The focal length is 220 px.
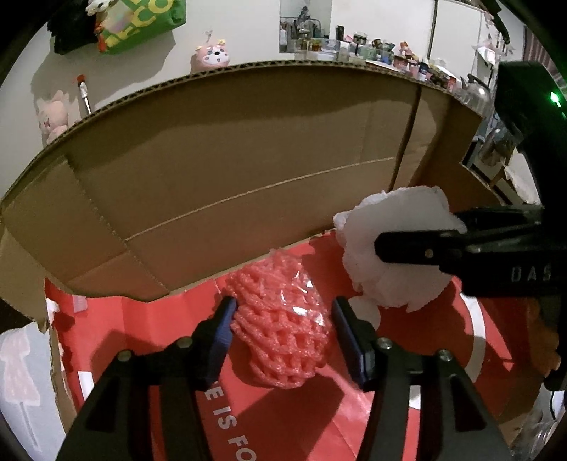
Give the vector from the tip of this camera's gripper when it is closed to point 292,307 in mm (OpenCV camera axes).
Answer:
(4, -6, -30)

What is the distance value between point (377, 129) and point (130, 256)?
0.600 feet

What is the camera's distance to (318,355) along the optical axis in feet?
0.309

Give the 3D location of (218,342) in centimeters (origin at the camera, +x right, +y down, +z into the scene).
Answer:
(-2.7, 4.0, 8.2)

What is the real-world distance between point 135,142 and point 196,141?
0.093 feet

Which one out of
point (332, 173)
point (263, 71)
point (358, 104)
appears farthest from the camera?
point (332, 173)

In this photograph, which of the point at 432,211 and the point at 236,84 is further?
the point at 432,211

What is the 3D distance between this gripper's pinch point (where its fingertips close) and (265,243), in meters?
0.054

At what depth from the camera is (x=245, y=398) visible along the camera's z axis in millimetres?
115

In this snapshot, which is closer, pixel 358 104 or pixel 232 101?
pixel 232 101

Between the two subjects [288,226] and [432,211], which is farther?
[288,226]

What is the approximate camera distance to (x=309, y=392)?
0.118 metres

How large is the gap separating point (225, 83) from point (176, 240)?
9.3cm

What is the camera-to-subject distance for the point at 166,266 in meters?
0.134

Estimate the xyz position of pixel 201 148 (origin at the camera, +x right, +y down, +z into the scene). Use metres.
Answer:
(-0.038, -0.045, 0.089)

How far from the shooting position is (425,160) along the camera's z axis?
0.577ft

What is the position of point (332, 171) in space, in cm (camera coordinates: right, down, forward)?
(3.4, -5.1, 14.0)

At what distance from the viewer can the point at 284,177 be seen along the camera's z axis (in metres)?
0.126

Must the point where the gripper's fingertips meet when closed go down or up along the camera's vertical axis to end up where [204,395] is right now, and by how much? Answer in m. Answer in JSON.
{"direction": "down", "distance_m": 0.065}

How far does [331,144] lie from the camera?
0.397 ft

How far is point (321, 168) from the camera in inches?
5.27

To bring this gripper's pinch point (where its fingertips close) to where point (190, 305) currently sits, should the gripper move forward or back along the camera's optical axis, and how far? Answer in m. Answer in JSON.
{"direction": "forward", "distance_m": 0.022}

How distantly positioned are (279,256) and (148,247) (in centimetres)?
8.0

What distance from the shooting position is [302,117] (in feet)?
0.326

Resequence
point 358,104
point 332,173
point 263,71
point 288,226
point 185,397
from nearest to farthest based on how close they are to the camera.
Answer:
point 185,397
point 263,71
point 358,104
point 332,173
point 288,226

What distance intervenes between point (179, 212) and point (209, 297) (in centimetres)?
7.5

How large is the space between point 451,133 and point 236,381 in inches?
11.06
